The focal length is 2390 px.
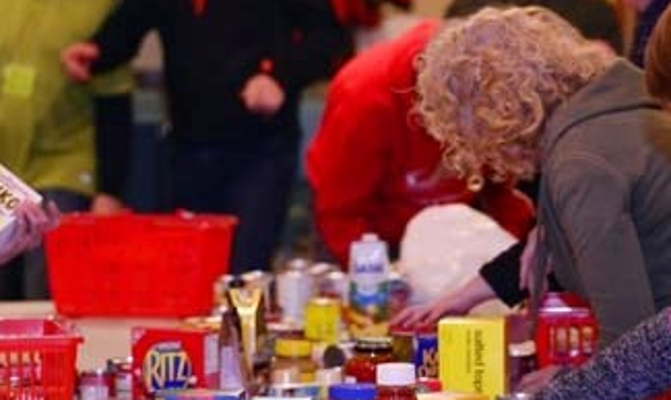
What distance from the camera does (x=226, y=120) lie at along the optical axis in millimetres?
7609

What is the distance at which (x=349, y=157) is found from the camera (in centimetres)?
619

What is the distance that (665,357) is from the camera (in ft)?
10.6

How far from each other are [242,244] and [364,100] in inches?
58.3

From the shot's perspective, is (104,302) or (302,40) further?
(302,40)

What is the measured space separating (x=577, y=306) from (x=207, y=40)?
3.28 meters

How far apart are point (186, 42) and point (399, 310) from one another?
2.51 metres

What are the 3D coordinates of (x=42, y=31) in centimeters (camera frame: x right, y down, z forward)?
(-94, -54, 775)

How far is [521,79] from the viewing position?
429 centimetres

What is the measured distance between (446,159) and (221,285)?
74 centimetres

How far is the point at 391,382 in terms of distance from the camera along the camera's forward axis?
3.38 m

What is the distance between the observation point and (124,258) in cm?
574

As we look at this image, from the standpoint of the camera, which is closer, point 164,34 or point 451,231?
point 451,231

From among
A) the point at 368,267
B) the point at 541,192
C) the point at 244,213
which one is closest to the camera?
the point at 541,192

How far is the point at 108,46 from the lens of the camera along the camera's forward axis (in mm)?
7740

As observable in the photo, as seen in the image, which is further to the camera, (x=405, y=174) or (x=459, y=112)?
(x=405, y=174)

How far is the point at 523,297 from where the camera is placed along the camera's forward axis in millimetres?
4948

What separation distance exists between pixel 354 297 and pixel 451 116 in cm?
109

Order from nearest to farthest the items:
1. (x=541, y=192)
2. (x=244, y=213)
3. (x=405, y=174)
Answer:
(x=541, y=192), (x=405, y=174), (x=244, y=213)

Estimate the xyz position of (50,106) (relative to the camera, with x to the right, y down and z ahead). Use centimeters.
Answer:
(-91, -30, 774)

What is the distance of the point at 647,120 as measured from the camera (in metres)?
4.21

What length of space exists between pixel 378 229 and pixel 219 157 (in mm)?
1325

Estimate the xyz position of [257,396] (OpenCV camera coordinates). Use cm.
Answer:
(-12, 30, 363)
